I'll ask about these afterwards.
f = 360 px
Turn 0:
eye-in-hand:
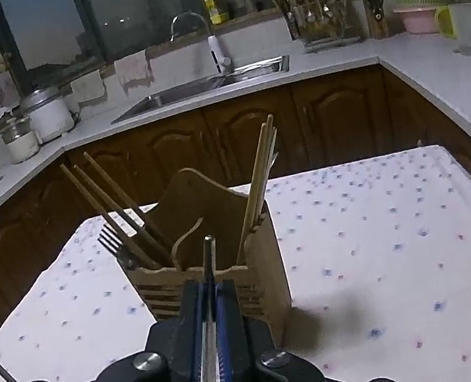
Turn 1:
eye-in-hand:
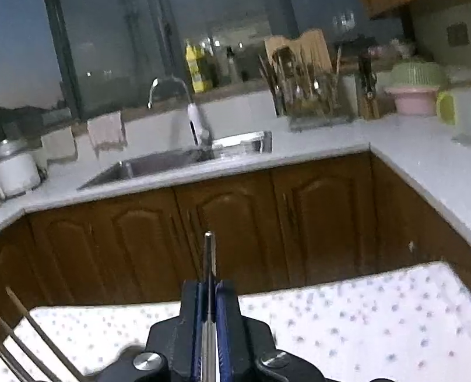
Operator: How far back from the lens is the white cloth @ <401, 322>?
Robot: Along the camera's viewing axis, the white cloth @ <401, 322> is 16.7 inches out.
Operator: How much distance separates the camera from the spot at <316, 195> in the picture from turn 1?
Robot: The spot at <316, 195> in the picture from turn 1 sits 49.1 inches from the camera.
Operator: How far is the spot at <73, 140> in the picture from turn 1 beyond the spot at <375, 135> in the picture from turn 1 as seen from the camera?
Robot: The offset in depth of the spot at <73, 140> in the picture from turn 1 relative to the spot at <375, 135> in the picture from turn 1 is 24.2 inches.
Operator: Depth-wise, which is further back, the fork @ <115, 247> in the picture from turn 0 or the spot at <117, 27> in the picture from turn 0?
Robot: In terms of distance to the camera, between the fork @ <115, 247> in the picture from turn 0 and the spot at <117, 27> in the picture from turn 0 the larger belongs to the spot at <117, 27> in the picture from turn 0.
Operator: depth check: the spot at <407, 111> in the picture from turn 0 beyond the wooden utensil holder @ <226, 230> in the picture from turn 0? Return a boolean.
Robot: true
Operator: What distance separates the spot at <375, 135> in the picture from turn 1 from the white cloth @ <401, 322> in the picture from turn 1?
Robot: The distance from the spot at <375, 135> in the picture from turn 1 to the white cloth @ <401, 322> in the picture from turn 1 is 36.4 inches.
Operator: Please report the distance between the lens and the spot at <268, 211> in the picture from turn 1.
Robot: From the lens, the spot at <268, 211> in the picture from turn 1 is about 50.6 inches away.
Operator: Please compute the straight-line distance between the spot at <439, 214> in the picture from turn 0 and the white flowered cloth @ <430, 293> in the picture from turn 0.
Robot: The distance of the spot at <439, 214> in the picture from turn 0 from the white flowered cloth @ <430, 293> in the picture from turn 0 is about 5.7 inches.
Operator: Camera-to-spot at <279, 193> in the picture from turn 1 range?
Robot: The spot at <279, 193> in the picture from turn 1 appears at a camera distance of 49.6 inches.
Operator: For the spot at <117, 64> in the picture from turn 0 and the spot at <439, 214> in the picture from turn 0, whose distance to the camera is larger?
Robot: For the spot at <117, 64> in the picture from turn 0 versus the spot at <439, 214> in the picture from turn 0, the deeper object is the spot at <117, 64> in the picture from turn 0.
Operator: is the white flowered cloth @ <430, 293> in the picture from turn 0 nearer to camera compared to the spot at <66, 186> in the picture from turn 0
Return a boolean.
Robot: true
